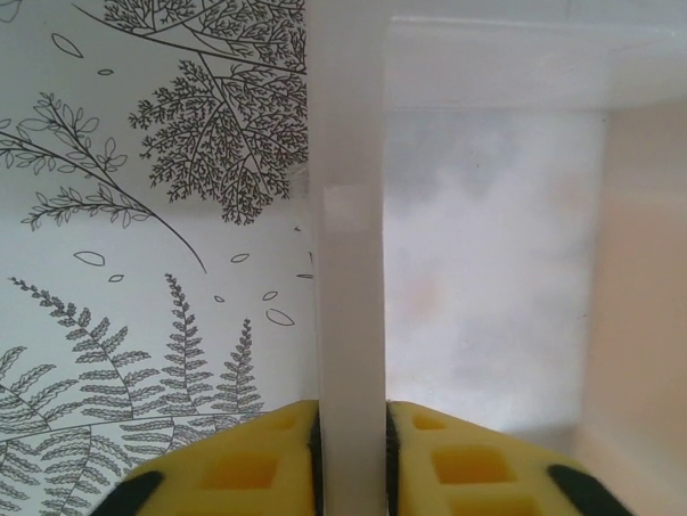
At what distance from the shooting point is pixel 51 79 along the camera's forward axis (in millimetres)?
122

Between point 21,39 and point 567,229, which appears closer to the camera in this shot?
point 21,39

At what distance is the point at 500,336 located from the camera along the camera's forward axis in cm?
16.1

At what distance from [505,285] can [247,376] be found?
9.5 centimetres

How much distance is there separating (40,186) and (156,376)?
0.067 meters

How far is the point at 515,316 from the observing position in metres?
0.160

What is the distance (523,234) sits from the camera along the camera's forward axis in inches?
6.08

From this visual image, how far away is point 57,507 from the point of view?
145 millimetres

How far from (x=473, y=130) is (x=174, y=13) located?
0.096 m

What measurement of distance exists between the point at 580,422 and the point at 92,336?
0.590ft

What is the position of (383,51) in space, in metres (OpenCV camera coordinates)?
(0.005, -0.028, 0.060)

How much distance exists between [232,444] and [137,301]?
0.083 metres

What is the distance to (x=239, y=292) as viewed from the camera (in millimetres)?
142

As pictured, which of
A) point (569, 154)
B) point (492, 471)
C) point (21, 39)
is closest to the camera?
point (492, 471)

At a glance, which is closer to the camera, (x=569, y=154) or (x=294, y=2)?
(x=294, y=2)

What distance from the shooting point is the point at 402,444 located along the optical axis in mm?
70

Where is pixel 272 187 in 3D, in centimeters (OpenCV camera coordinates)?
(-2.2, -2.2, 13.8)

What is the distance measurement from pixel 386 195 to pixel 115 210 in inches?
3.26

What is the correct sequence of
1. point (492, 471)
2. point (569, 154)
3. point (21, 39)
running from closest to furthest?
point (492, 471)
point (21, 39)
point (569, 154)

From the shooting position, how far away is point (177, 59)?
0.416ft

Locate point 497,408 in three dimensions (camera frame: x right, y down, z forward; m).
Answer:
(0.058, 0.057, 0.166)

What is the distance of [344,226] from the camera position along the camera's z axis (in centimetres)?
6.5
